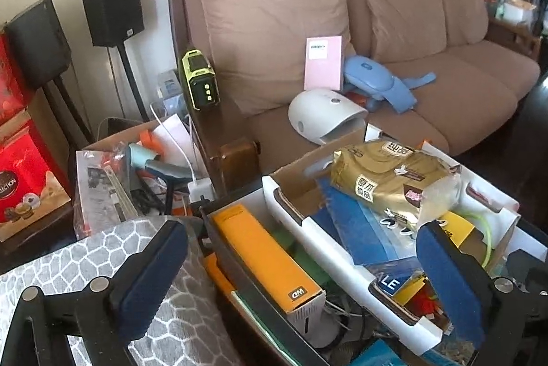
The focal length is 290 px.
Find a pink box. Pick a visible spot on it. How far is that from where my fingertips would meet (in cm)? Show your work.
Where the fingertips would meet: at (300, 218), depth ≈ 13.1 cm
Pink box: at (322, 72), depth ≈ 85.7 cm
Forward = object depth − fingertip depth = 85.7 − 13.1 = 72.6 cm
Right of the fingertips ≈ 6.7 cm
Down from the fingertips ≈ -25.4 cm
Total distance = √(forward² + right² + down²) = √(72.6² + 6.7² + (-25.4)²) = 77.2 cm
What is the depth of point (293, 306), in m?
0.206
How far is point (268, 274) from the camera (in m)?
0.233
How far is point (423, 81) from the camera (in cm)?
98.9
